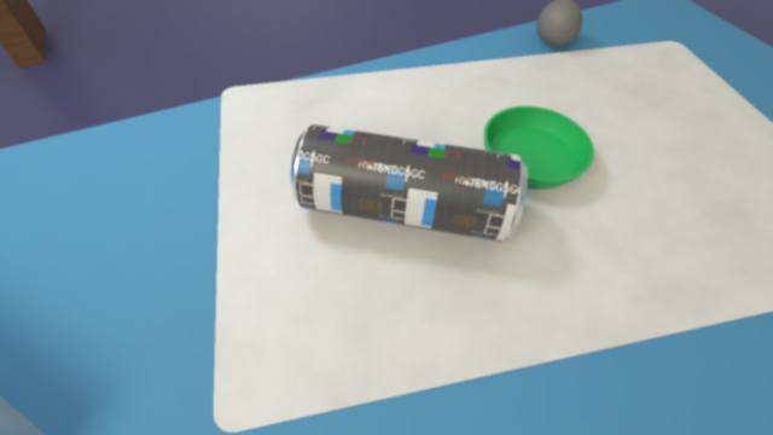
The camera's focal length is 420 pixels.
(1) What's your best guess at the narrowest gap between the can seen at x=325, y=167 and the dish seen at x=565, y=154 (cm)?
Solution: Approx. 0.8cm
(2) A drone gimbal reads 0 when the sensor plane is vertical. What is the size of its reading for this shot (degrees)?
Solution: Approx. 53°
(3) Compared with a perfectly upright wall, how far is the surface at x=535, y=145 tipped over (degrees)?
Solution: Approx. 90°
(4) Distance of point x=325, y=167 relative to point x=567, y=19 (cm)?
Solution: Approx. 28.1cm
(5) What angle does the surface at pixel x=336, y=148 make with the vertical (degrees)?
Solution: Approx. 78°
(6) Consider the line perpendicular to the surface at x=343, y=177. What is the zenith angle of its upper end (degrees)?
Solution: Approx. 47°
